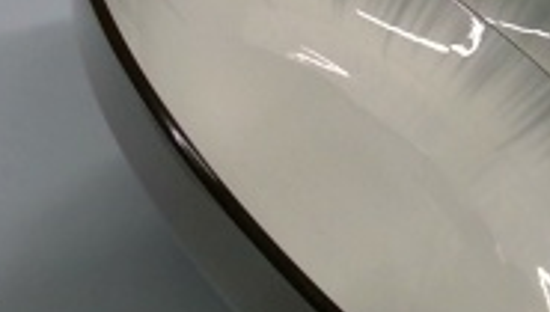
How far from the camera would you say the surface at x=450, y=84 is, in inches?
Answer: 8.7 in
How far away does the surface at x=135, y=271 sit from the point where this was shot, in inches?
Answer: 6.5 in
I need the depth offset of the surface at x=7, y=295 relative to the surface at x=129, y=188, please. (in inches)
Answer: -1.2 in
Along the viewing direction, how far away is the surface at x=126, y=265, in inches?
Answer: 6.5 in
